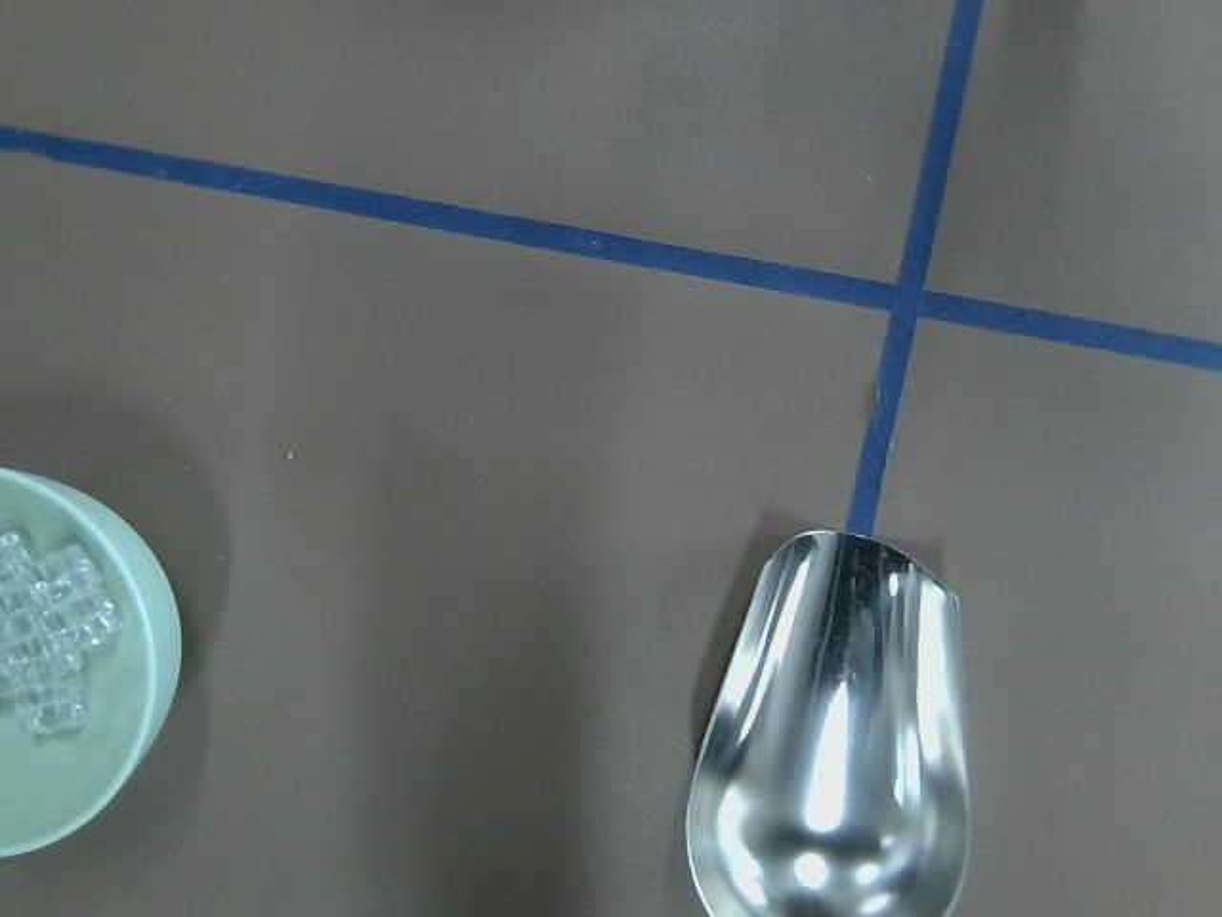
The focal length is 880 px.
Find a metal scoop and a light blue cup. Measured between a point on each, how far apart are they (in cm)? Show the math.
Metal scoop: at (829, 784), depth ≈ 31.6 cm
Light blue cup: at (58, 778), depth ≈ 33.7 cm
Offset in the image plane ≈ 29.0 cm
Depth offset = 33.7 - 31.6 = 2.1 cm
Straight-line distance = √(offset in the image plane² + depth offset²) = √(29.0² + 2.1²) = 29.1 cm
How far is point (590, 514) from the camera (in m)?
0.340
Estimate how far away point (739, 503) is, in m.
0.336
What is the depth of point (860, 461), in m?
0.333
